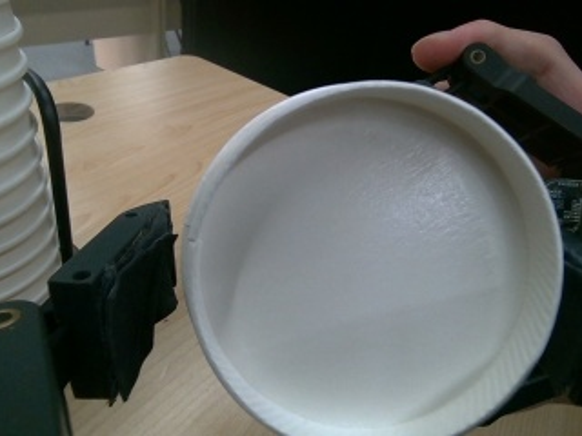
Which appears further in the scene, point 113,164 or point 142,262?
point 113,164

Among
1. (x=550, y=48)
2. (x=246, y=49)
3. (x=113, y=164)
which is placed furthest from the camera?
(x=246, y=49)

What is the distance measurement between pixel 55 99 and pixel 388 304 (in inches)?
18.92

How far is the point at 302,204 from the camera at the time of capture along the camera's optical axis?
0.256 feet

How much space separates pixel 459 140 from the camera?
0.078 metres

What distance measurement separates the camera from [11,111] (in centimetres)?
15.2

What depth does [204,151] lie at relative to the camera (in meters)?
0.398

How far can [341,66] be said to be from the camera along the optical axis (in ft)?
4.040

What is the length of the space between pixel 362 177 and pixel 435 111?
18 millimetres

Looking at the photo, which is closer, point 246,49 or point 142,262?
point 142,262

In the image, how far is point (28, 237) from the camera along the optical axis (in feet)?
0.595

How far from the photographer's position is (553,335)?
80 mm

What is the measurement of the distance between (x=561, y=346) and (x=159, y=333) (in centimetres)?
20.4

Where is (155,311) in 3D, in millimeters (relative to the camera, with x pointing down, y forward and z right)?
(20, 83, -29)

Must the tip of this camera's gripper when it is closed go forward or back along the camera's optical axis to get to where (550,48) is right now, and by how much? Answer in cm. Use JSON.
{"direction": "forward", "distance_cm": 2.6}

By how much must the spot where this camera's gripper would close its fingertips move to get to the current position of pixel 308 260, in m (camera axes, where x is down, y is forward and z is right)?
(0.002, -0.033, -0.005)

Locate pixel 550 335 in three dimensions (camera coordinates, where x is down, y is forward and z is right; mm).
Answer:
(22, 74, 48)

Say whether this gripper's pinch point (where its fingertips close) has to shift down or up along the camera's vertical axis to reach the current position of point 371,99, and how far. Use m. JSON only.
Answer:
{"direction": "up", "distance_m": 0.028}

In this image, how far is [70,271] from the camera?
0.067 m

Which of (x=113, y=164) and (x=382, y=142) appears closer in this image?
(x=382, y=142)

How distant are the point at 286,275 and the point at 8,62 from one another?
144 mm

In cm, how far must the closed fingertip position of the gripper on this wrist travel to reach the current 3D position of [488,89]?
7.5

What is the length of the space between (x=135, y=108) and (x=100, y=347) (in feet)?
1.424

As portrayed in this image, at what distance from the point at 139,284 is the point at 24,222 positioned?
138mm

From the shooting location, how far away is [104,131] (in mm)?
396

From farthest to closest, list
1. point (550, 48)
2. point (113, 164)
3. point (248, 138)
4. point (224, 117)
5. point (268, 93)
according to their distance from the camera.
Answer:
point (268, 93), point (224, 117), point (113, 164), point (550, 48), point (248, 138)

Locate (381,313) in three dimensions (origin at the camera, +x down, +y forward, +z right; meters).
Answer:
(0.019, 0.081, 0.018)
